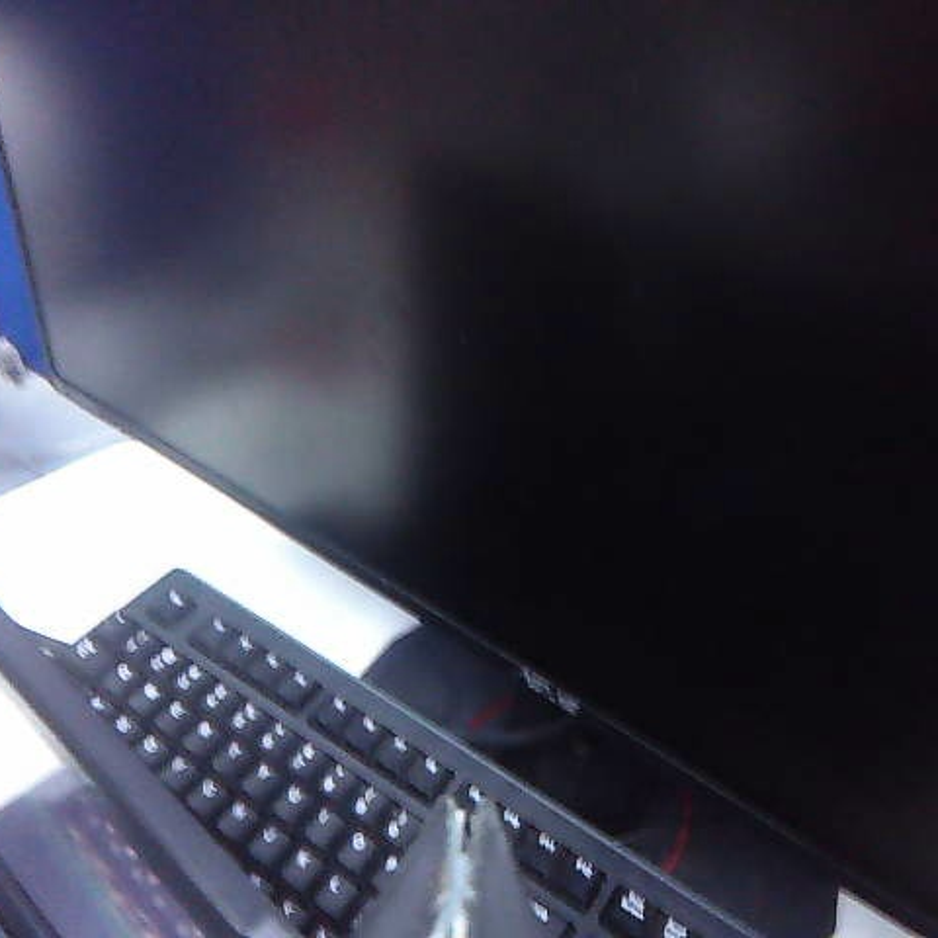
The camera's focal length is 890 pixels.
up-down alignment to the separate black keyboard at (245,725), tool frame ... Down: 9.8 in.
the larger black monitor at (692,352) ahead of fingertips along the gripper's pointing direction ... 5.9 in.
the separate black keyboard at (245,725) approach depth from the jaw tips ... 9.2 in.
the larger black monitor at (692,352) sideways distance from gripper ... Right: 1.7 in.
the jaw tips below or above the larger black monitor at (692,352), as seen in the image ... Below.
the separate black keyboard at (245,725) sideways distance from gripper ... Left: 5.5 in.
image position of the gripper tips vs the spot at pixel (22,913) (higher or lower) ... Higher.
